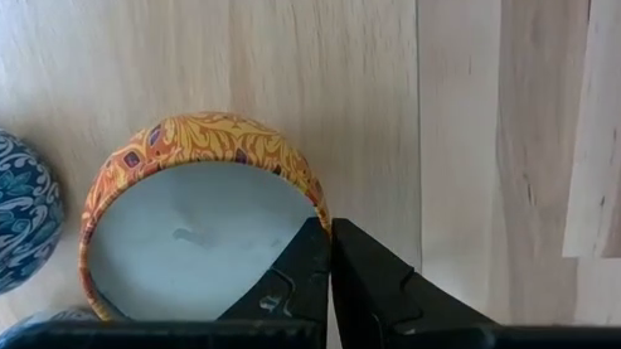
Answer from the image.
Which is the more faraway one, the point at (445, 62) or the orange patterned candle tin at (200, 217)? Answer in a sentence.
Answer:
Comparing the orange patterned candle tin at (200, 217) and the point at (445, 62), the more distant object is the point at (445, 62).
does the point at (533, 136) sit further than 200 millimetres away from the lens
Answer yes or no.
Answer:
yes
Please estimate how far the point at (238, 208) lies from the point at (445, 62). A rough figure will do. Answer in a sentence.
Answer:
distance from the point at (238, 208) to the point at (445, 62) is roughly 192 millimetres
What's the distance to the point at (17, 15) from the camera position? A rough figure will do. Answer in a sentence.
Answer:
The point at (17, 15) sits 125 millimetres from the camera.
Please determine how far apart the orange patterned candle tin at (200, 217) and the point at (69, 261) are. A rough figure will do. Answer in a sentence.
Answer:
The distance separating the orange patterned candle tin at (200, 217) and the point at (69, 261) is roughly 95 millimetres.
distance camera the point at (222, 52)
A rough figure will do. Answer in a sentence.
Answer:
Judging by eye, the point at (222, 52) is 119 millimetres from the camera.
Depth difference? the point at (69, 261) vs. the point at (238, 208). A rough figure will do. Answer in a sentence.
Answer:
Relative to the point at (238, 208), the point at (69, 261) is further back by 59 millimetres.
